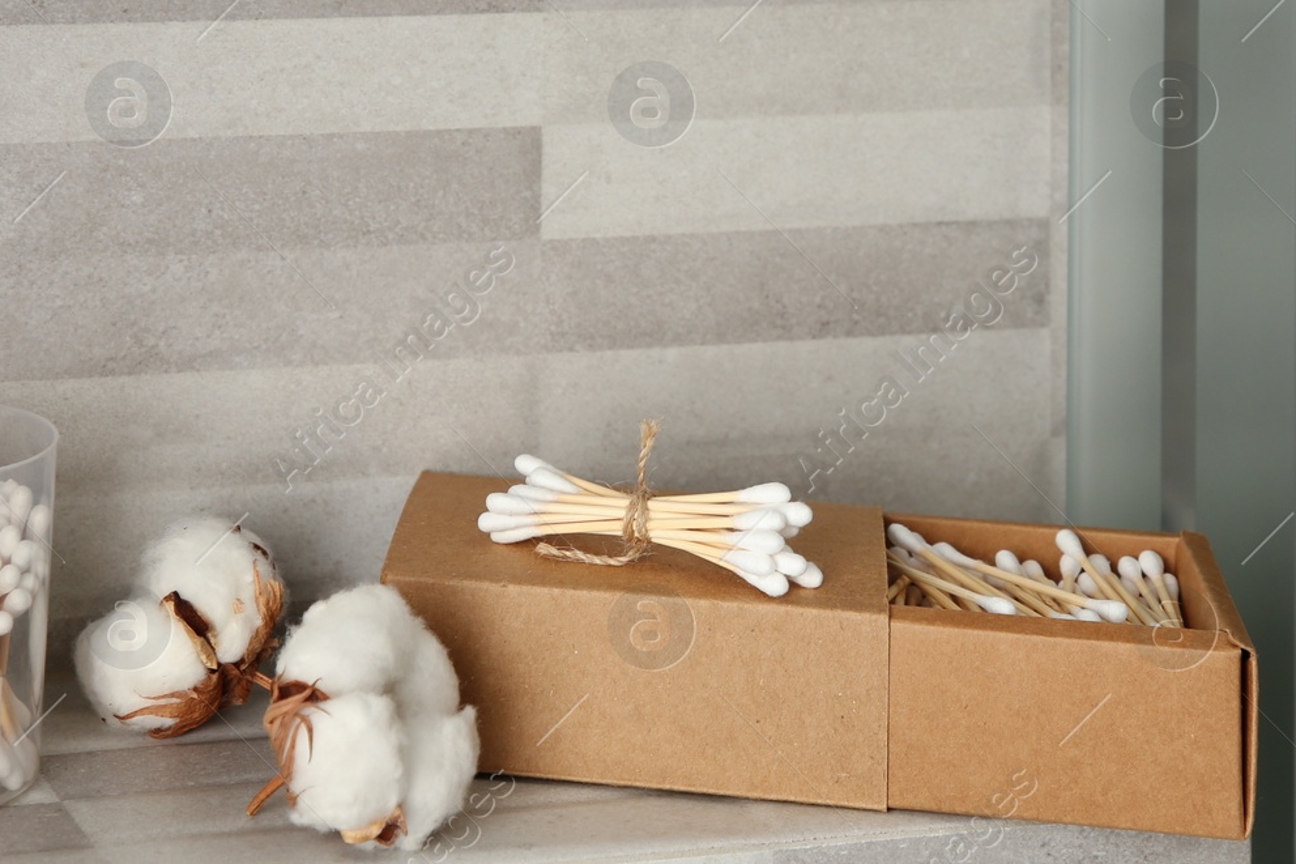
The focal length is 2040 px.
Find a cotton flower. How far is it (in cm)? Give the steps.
Pixel: (369, 722)
Edges: (345, 590), (391, 843)
Size in the image = √((391 − 345)² + (843 − 590)²) = 257 px
Real size ≈ 5.2 cm
Depth = focal length × real size / size in the image = 2040 × 5.2 / 257 = 41.3 cm
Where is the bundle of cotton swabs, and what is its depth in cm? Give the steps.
Pixel: (668, 520)
Edges: (491, 496), (818, 567)
Size in the image = √((818 − 491)² + (567 − 496)²) = 335 px
Real size ≈ 7.2 cm
Depth = focal length × real size / size in the image = 2040 × 7.2 / 335 = 43.8 cm
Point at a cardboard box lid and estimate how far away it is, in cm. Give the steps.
Pixel: (659, 656)
Edges: (383, 578), (885, 707)
Size in the image = √((885 − 383)² + (707 − 578)²) = 518 px
Real size ≈ 11.1 cm
Depth = focal length × real size / size in the image = 2040 × 11.1 / 518 = 43.7 cm
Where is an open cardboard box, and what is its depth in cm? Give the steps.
Pixel: (840, 673)
Edges: (383, 579), (1254, 724)
Size in the image = √((1254 − 383)² + (724 − 579)²) = 883 px
Real size ≈ 18.7 cm
Depth = focal length × real size / size in the image = 2040 × 18.7 / 883 = 43.2 cm
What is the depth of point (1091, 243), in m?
0.549
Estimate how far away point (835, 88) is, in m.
0.530
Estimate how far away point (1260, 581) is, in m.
0.549
